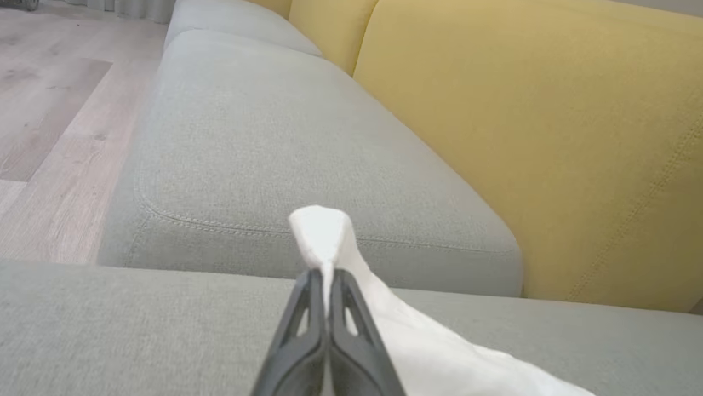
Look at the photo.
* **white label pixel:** Can't see any white label
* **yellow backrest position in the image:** (586, 117)
